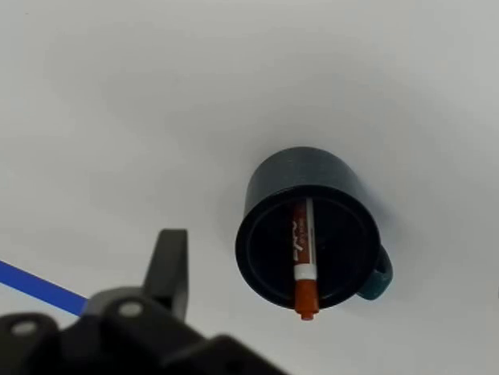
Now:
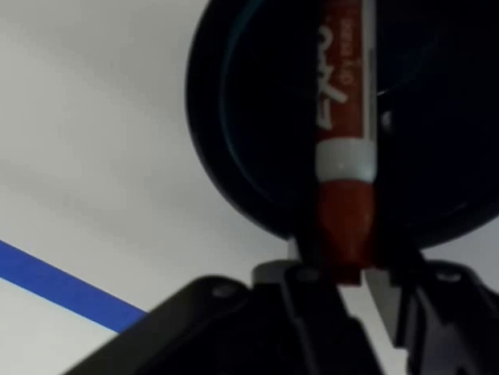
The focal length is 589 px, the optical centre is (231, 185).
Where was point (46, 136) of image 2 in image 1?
[195, 284]
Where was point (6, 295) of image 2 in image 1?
hidden
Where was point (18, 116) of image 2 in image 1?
hidden
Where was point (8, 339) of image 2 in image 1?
out of view
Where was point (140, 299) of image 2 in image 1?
hidden
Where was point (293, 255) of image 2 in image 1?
on the gripper
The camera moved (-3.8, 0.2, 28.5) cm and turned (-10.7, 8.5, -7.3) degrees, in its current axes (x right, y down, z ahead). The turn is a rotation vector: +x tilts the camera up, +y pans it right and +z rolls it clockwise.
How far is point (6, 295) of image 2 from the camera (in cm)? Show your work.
In image 1: hidden, so can't triangulate
Depth by eye ≈ 30.8 cm
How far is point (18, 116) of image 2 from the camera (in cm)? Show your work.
In image 1: hidden, so can't triangulate
Depth by eye ≈ 24.8 cm
